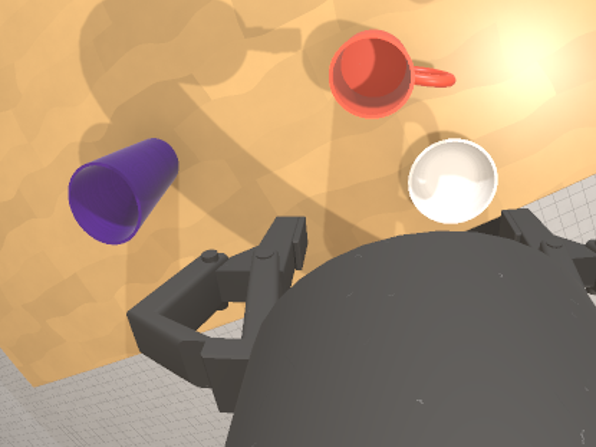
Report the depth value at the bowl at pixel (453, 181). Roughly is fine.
44 centimeters

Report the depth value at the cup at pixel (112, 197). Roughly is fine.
45 centimeters

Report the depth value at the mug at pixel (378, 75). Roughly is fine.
41 centimeters

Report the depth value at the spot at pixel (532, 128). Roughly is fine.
41 centimeters

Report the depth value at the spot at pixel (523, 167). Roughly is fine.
43 centimeters

